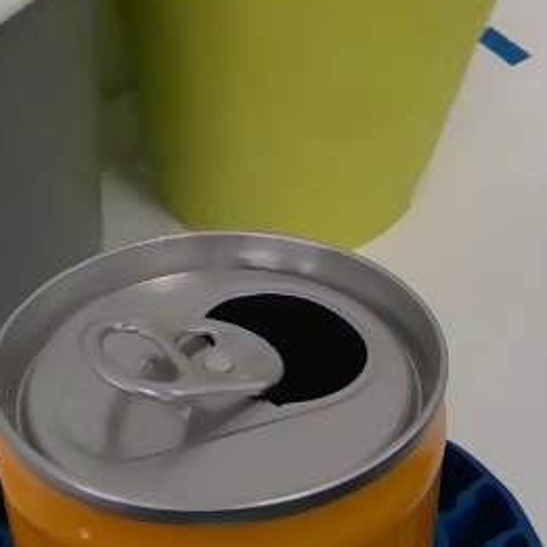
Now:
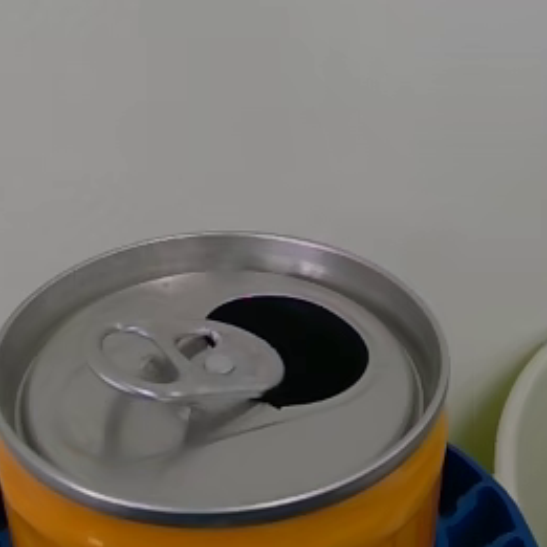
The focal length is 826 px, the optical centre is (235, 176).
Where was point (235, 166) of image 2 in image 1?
out of view
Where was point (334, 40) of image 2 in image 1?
out of view
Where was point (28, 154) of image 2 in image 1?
out of view
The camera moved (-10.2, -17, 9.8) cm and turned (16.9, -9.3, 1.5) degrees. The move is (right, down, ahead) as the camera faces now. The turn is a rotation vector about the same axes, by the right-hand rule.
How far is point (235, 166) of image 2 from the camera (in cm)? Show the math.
In image 1: out of view, so can't triangulate
Estimated depth ~ 21.5 cm
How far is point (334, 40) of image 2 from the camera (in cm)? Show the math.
In image 1: out of view, so can't triangulate
Estimated depth ~ 21.8 cm
